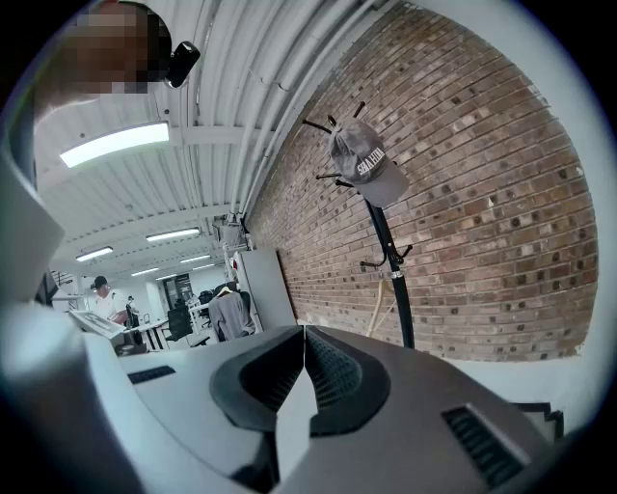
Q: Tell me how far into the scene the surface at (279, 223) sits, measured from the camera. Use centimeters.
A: 203.9
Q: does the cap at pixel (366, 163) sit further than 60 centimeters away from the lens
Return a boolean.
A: false
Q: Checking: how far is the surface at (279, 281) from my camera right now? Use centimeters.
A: 209.4
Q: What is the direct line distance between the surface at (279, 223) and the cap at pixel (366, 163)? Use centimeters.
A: 180.0
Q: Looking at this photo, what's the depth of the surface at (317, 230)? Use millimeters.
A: 1389
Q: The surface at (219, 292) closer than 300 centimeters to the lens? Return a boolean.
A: true
